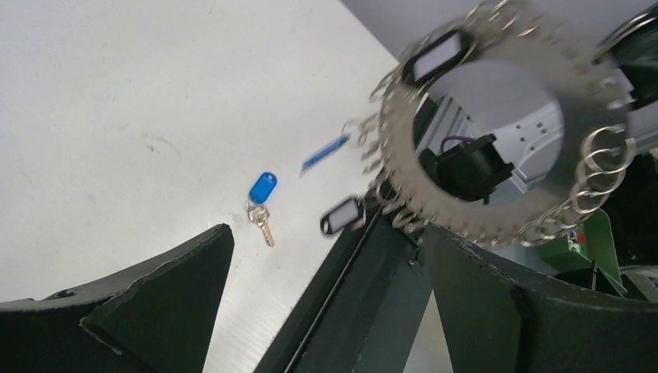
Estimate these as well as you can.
How broad is the black-tagged key at x=444, y=54? Round it. Don't use digits.
two centimetres
Which has the lower depth value, the blue key at x=266, y=183 or the black-tagged key at x=444, y=54?
the black-tagged key
